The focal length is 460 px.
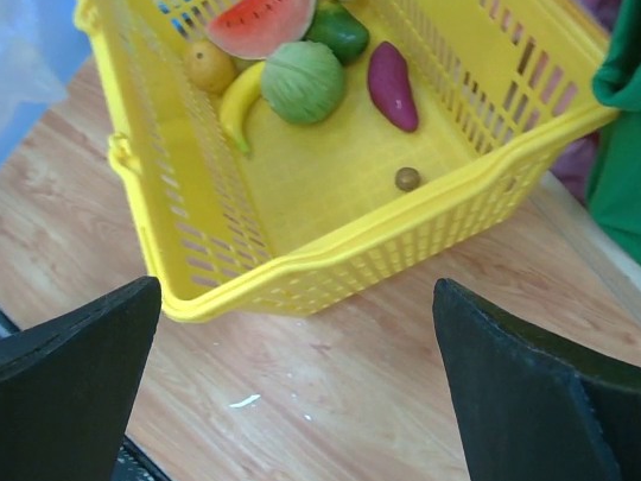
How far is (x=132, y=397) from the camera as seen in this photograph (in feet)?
0.425

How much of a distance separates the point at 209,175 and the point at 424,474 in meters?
0.357

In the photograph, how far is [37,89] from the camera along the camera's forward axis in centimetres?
75.5

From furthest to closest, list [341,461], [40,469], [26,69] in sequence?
[26,69] → [341,461] → [40,469]

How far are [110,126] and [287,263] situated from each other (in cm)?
53.2

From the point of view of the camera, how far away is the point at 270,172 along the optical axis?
1.889 feet

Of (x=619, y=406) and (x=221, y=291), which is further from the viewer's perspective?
(x=221, y=291)

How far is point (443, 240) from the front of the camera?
44.0 cm

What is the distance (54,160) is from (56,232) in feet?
0.400

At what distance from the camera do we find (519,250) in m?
0.479

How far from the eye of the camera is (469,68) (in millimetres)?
429

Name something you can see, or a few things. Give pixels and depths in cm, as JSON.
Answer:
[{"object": "food", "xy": [303, 81], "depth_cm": 51.4}]

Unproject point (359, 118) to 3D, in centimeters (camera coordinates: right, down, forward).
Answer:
(4.7, -15.1, 56.7)

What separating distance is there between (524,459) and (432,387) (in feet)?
1.281

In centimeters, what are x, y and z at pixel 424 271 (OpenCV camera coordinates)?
(11.1, 3.3, 49.5)

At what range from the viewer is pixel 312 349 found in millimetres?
499

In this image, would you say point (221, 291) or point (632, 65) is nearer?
point (632, 65)

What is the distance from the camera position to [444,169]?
20.43 inches
